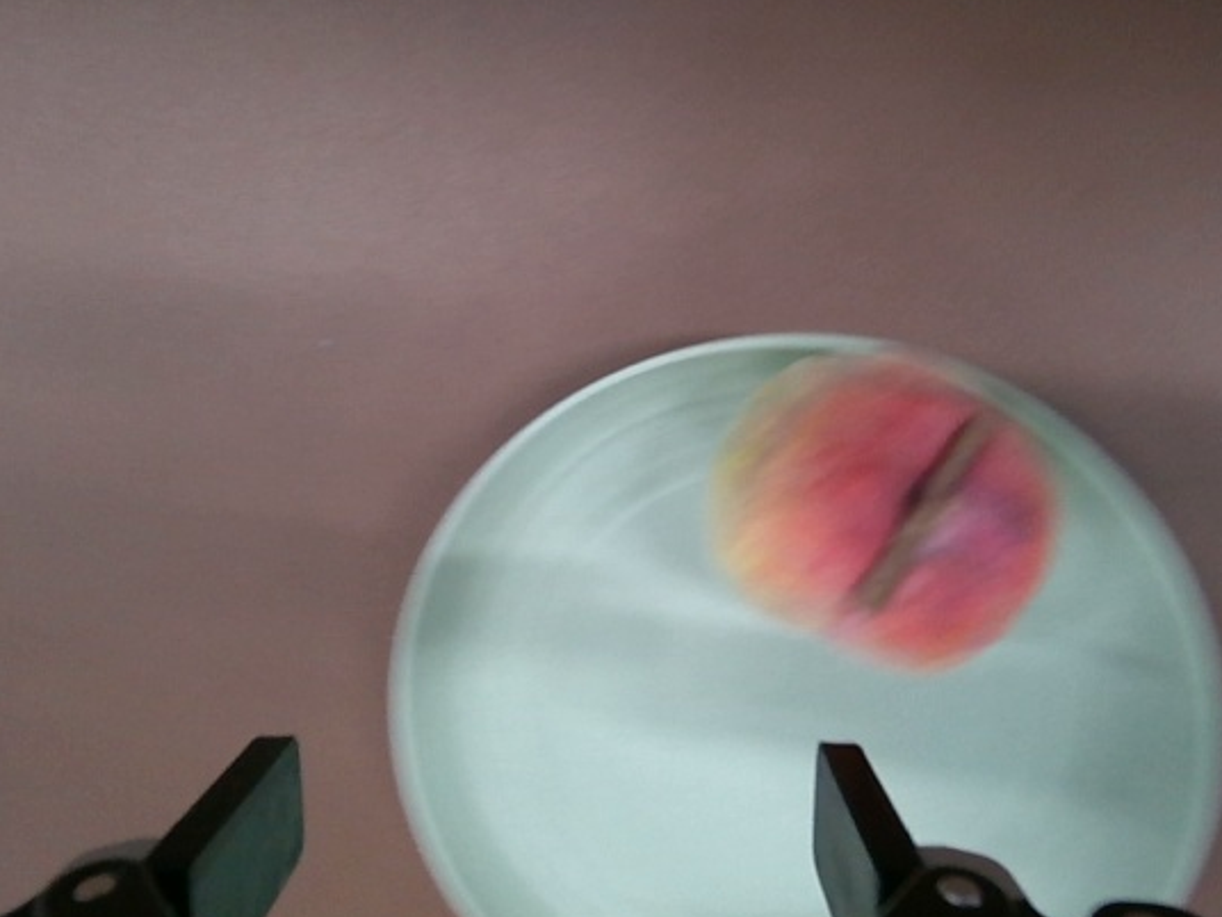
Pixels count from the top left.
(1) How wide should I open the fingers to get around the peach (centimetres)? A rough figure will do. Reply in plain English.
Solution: I'd say 8 cm.
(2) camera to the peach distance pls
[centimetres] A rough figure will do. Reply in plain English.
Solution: Around 20 cm.
